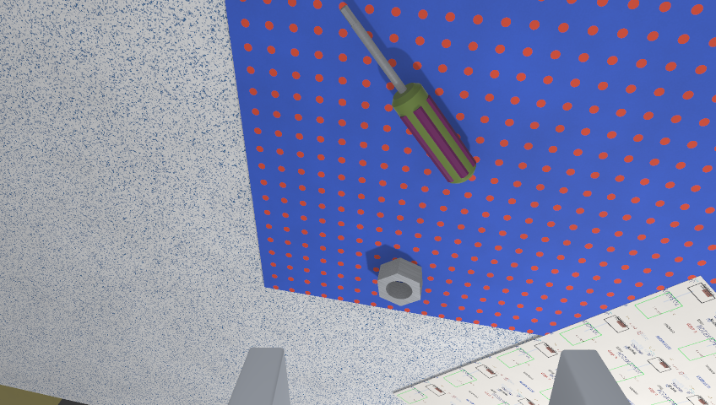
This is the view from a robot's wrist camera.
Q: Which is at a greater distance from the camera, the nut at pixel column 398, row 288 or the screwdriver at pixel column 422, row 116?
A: the nut
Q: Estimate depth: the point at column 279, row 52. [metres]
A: 0.292m
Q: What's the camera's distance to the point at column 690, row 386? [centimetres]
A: 40.8cm
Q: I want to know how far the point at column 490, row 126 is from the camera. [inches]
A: 11.6in
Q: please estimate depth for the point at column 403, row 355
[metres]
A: 0.461m
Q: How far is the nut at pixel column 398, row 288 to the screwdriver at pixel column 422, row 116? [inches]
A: 6.4in
